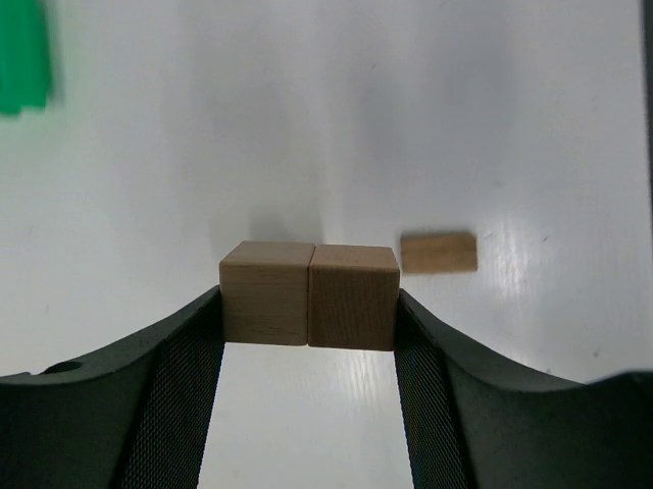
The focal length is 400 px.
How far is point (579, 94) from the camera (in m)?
0.30
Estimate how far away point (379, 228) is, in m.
0.34
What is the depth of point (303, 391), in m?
0.37
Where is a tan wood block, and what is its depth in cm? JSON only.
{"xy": [352, 279], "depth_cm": 13.0}
